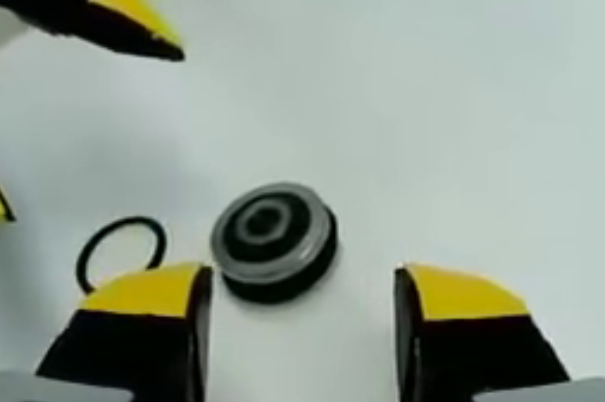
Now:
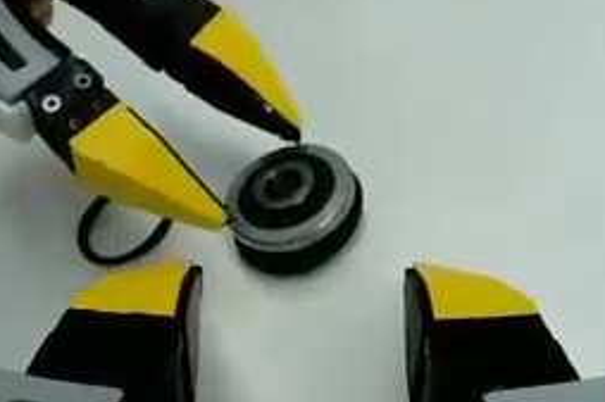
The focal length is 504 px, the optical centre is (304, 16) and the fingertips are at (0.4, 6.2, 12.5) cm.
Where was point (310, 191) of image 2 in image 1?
[289, 227]
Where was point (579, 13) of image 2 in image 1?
[554, 36]
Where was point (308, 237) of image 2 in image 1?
[288, 268]
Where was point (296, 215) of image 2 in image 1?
[276, 249]
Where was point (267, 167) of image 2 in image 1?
[248, 206]
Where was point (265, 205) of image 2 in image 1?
[247, 241]
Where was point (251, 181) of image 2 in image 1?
[233, 219]
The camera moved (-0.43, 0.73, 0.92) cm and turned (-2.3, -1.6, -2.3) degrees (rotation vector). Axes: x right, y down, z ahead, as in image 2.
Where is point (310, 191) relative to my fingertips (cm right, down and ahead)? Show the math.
In image 1: (289, 227)
Lens distortion: too large to triangulate
Estimated depth ≈ 14.3 cm
Right of the camera ≈ 0.2 cm
Down from the camera ≈ 5.2 cm
From the fingertips = (right, down, depth) − fingertips = (0.2, 5.2, 14.3) − (0.4, 6.2, 12.5) = (-0.2, -1.0, 1.8) cm
Between the fingers? no
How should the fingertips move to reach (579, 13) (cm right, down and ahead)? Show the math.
In image 1: (554, 36)
Lens distortion: too large to triangulate
Estimated depth ≈ 21.2 cm
Right of the camera ≈ 12.9 cm
Down from the camera ≈ -0.1 cm
From the fingertips = (right, down, depth) − fingertips = (12.9, -0.1, 21.2) − (0.4, 6.2, 12.5) = (12.5, -6.3, 8.7) cm
Between the fingers? no
